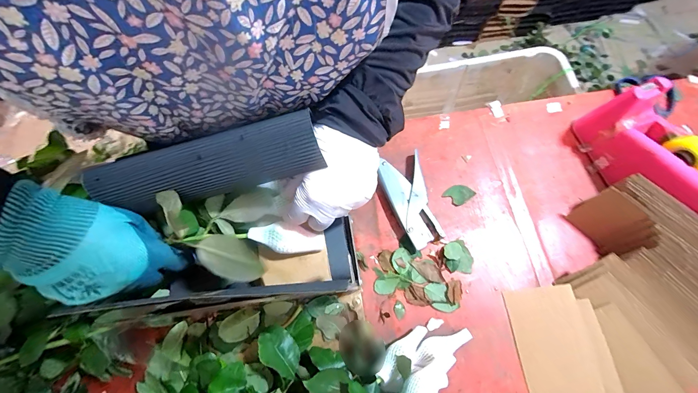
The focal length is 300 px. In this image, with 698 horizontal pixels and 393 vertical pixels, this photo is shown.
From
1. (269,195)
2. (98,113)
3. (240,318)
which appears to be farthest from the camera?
(240,318)

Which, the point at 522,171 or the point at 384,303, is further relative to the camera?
the point at 522,171

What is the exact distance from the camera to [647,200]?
1.207 feet

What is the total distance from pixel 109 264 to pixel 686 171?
2.048 ft

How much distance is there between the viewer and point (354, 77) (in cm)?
27.2

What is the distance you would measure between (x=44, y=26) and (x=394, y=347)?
0.40 meters

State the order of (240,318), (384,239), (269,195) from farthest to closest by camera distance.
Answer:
(384,239)
(240,318)
(269,195)

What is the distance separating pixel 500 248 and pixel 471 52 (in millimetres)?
1411

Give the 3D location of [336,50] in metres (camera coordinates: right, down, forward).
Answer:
(-0.009, -0.108, 0.226)

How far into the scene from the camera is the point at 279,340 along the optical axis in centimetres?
35.5

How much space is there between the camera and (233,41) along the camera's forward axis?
19.3 centimetres

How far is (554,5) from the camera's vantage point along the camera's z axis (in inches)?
51.96

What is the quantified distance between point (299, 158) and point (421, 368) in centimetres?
28.9

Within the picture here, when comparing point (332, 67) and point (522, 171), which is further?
point (522, 171)

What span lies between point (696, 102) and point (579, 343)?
550 mm

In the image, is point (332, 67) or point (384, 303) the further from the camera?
point (384, 303)

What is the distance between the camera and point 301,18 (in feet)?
0.67

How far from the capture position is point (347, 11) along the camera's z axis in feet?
0.65

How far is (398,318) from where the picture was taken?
0.41m

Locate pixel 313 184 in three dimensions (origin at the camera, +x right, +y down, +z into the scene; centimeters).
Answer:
(-3.3, -1.1, 28.4)

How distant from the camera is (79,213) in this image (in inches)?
10.04

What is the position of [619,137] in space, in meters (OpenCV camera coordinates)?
(0.380, -0.083, 0.426)

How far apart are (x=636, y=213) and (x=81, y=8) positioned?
55.4 centimetres
